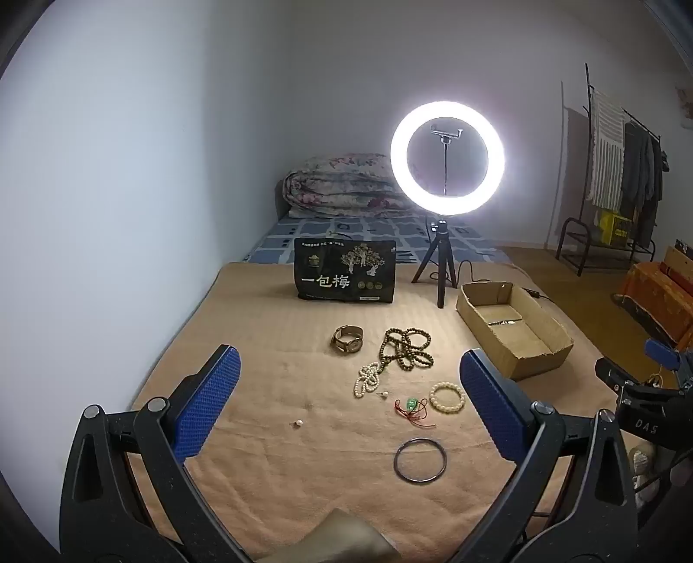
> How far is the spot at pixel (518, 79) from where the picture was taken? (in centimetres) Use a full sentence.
The z-distance from the camera to the spot at pixel (518, 79) is 130.0 centimetres.
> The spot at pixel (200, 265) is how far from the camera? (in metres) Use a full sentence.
The range from the camera to the spot at pixel (200, 265) is 0.618 metres.
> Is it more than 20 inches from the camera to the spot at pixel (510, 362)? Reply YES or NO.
NO
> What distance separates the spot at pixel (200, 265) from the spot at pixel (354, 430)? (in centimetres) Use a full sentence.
The actual distance between the spot at pixel (200, 265) and the spot at pixel (354, 430) is close to 54.1 centimetres.
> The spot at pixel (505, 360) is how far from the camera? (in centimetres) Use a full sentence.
From where the picture was taken, the spot at pixel (505, 360) is about 37.6 centimetres away.
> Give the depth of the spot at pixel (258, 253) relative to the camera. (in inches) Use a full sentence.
From the viewpoint of this photo, the spot at pixel (258, 253) is 37.0 inches away.
